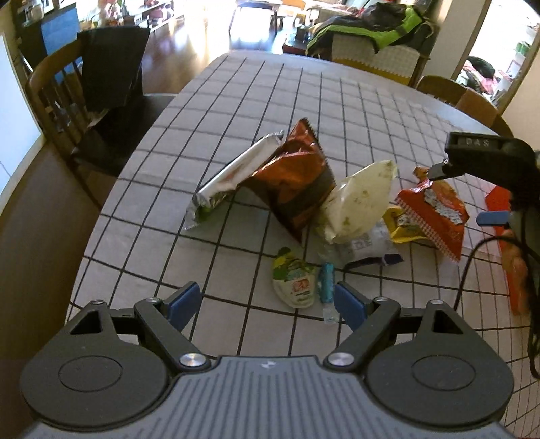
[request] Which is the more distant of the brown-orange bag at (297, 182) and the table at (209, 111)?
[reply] The table lies farther out.
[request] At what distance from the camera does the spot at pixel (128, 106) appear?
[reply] It's 81.0 cm away.
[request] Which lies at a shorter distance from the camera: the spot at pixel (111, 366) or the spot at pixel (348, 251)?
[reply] The spot at pixel (111, 366) is the nearer one.
